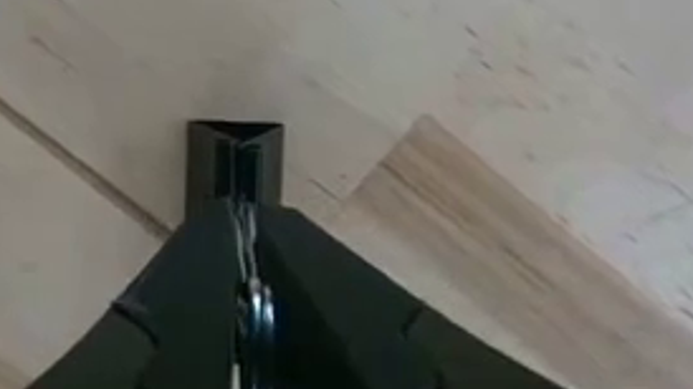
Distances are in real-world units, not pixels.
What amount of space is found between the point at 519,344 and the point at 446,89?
0.148 feet

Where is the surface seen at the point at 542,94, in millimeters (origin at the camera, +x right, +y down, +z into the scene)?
(30, -16, 137)

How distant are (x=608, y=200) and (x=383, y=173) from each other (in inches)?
1.44

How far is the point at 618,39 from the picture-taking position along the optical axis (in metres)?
0.137

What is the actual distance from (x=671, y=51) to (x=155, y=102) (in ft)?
0.266

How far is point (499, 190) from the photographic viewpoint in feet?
0.460

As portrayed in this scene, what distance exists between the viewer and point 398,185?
0.137m

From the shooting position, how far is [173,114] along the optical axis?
128mm

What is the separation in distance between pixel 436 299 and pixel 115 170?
57 mm

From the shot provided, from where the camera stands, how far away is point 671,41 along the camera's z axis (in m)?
0.138

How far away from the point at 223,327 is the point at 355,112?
0.066 meters

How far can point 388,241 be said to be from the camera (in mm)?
140

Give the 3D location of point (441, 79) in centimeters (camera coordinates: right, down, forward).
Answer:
(1.4, -1.8, 13.4)

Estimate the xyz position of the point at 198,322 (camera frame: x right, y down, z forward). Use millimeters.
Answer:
(-13, 11, 73)

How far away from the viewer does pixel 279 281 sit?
0.090 m

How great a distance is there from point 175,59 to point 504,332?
0.232 feet

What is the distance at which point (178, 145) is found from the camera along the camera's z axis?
5.11 inches

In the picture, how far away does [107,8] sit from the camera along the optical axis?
0.401 ft
